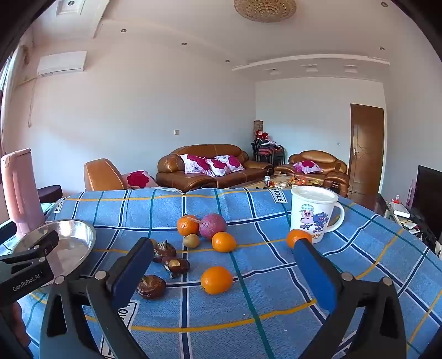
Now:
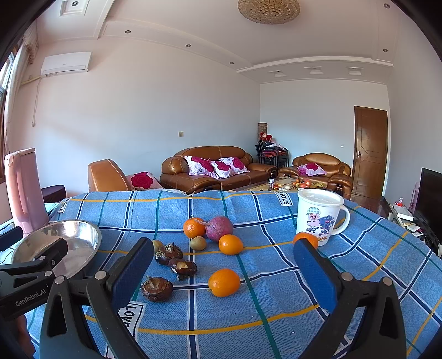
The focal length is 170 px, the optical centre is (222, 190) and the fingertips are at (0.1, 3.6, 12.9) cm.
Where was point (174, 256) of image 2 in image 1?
[167, 254]
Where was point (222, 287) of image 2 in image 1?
[214, 285]
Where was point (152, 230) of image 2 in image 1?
[147, 228]
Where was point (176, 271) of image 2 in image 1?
[169, 269]
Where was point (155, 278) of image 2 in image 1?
[149, 276]
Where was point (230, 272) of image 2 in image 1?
[222, 270]
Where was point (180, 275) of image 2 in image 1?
[173, 273]
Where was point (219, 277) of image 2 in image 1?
[211, 274]
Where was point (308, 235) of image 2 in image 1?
[304, 233]
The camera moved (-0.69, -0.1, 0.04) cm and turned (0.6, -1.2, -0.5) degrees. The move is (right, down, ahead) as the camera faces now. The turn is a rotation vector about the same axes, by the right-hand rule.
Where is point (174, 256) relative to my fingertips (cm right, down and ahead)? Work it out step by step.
Match in image 1: (167, 254)
Lens distortion: small
Corrected for the turn = (167, 254) rotated by (-0.6, 1.2, 0.5) degrees = (170, 255)
Parallax in x = 170 - 174 = -4 px, too small to triangulate
Depth by eye ≈ 24.0 cm
Right of the camera ≈ -7.4 cm
Down from the camera ≈ 10.2 cm
Offset = (right, down, depth) - fingertips = (-7.4, 10.2, 24.0) - (0.1, 3.6, 12.9) = (-7.5, 6.6, 11.1) cm
Between the fingers? no
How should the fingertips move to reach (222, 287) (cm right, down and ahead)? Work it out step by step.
Match in image 1: (214, 285)
Lens distortion: too large to triangulate
Depth by eye ≈ 18.3 cm
Right of the camera ≈ -0.1 cm
Down from the camera ≈ 11.9 cm
Offset = (right, down, depth) - fingertips = (-0.1, 11.9, 18.3) - (0.1, 3.6, 12.9) = (-0.2, 8.3, 5.4) cm
Between the fingers? no
